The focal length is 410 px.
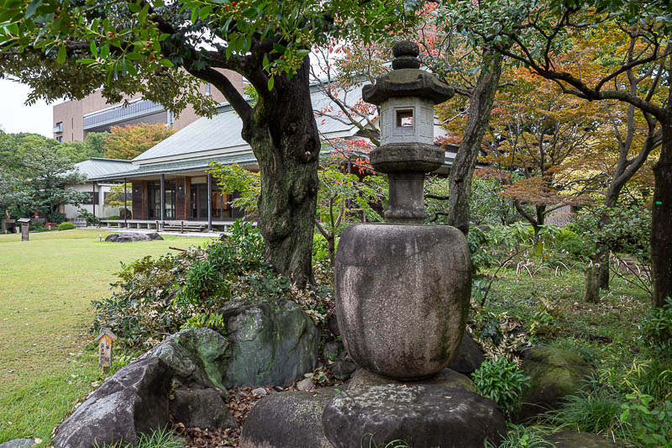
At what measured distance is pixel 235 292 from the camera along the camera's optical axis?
498cm

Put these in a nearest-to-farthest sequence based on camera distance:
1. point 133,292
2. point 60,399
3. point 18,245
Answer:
point 60,399 < point 133,292 < point 18,245

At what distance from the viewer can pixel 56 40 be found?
2098mm

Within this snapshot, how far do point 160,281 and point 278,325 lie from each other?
91.2 inches

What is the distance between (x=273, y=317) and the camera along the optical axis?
4.56 metres

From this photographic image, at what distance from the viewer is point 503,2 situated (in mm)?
4402

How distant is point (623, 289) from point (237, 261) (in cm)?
746

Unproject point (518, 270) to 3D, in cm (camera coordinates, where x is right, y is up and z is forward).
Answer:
(412, -104, 916)

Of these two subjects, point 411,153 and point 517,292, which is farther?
point 517,292

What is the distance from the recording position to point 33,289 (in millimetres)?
7836

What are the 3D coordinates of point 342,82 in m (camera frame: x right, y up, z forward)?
(0.13, 2.94, 8.48)

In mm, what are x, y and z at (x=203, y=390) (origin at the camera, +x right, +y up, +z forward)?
(-1171, -1472, 3600)

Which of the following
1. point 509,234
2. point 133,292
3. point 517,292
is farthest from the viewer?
point 517,292

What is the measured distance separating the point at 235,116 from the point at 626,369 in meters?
23.7

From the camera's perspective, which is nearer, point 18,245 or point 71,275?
point 71,275

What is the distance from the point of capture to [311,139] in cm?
552

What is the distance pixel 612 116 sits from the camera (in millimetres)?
8555

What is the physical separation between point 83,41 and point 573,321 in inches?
289

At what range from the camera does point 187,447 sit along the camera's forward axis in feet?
9.95

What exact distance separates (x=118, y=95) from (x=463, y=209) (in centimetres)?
608

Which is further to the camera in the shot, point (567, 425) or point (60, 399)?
point (60, 399)

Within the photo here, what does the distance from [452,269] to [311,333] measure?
2.02m

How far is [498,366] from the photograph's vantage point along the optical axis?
11.1ft
